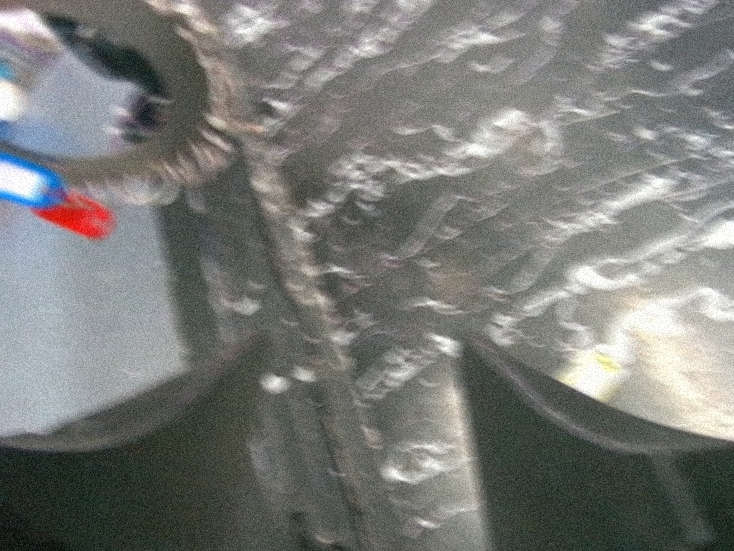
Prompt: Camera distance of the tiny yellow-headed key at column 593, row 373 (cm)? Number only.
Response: 28.0

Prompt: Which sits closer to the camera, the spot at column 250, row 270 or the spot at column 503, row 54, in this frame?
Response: spot at column 503, row 54

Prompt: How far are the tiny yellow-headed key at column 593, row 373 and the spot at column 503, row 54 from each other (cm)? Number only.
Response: 24.7

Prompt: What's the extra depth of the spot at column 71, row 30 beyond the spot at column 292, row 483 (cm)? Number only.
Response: 5.9

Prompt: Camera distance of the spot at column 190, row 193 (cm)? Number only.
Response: 49.2

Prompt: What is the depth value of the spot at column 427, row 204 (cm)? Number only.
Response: 36.3

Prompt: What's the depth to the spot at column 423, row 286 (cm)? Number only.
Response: 34.7

